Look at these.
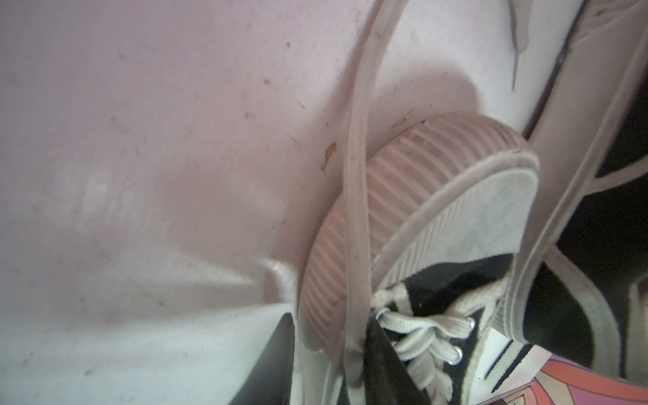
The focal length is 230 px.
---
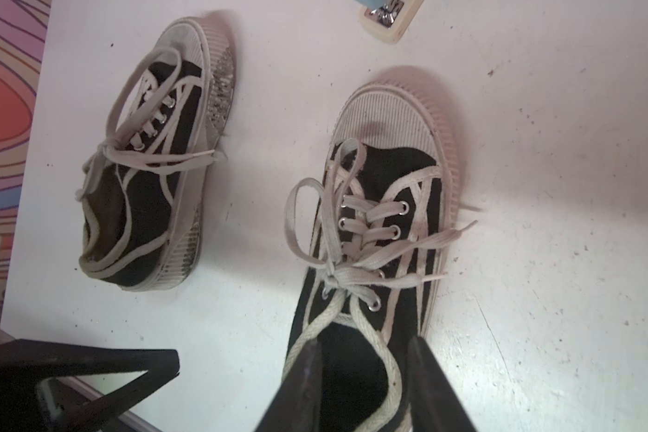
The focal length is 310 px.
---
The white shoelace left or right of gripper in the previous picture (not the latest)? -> Right
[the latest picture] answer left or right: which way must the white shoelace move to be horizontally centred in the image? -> Right
